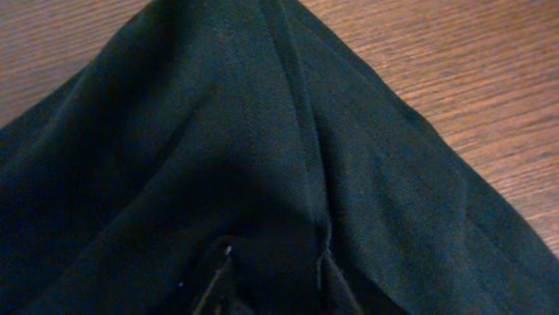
- I need to know: is the point at (x=310, y=229) nearer the camera than the point at (x=416, y=87) is? Yes or no?
- yes
- Where along the depth axis is the point at (x=17, y=78), counting from the camera, in centimetres?
- It's roughly 13.1 centimeters from the lens.
- Depth to the point at (x=265, y=211), please. Use centimetres.
- Estimated at 10.5 centimeters.
- What distance is the point at (x=308, y=210) from the camera at, in centimetres?
- Depth: 10.4 centimeters.
- Say the depth of the point at (x=427, y=200). Use centimetres.
- It's roughly 10.8 centimeters from the lens.
- So how far away from us is the point at (x=272, y=89) in this picture, in centimetres?
- Around 10.7 centimeters.
- need distance the point at (x=272, y=89) to the point at (x=265, y=211)
Use centimetres.
- Close to 4.6 centimeters.
- how far the point at (x=416, y=87) from the point at (x=427, y=200)
Use centimetres.
- Estimated: 5.1 centimeters.
